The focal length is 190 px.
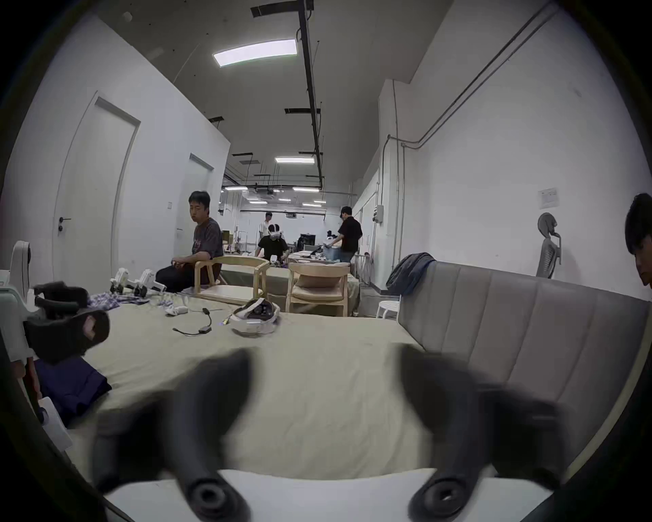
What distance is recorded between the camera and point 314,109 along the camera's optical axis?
3.21 meters

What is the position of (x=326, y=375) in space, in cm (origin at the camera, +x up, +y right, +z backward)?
(-34.9, 0.2, -53.3)

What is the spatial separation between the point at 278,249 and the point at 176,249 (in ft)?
5.93

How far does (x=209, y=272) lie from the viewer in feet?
4.90

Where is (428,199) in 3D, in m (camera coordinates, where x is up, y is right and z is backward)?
(1.136, 1.874, -3.101)

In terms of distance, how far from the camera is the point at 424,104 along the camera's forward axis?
275.3 centimetres

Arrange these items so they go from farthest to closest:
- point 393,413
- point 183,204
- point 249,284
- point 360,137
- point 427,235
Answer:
point 360,137, point 427,235, point 183,204, point 249,284, point 393,413

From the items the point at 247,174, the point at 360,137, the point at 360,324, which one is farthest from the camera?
the point at 247,174

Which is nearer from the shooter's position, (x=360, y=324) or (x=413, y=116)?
(x=360, y=324)

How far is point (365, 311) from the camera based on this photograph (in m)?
2.78

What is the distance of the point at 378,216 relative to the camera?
13.048 ft

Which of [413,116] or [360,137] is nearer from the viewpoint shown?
[413,116]

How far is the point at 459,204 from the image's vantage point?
220.1 cm

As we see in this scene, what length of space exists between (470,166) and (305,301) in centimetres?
264.5

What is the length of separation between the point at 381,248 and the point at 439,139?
2459 mm

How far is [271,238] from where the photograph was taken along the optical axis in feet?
11.22

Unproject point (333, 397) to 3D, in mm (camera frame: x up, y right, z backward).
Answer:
(-359, 19, -430)

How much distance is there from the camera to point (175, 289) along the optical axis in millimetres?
1284

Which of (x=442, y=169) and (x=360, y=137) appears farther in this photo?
(x=360, y=137)

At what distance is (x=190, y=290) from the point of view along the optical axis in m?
1.36

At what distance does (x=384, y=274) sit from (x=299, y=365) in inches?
134.40

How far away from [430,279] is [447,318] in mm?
201

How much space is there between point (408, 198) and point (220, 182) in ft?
12.83
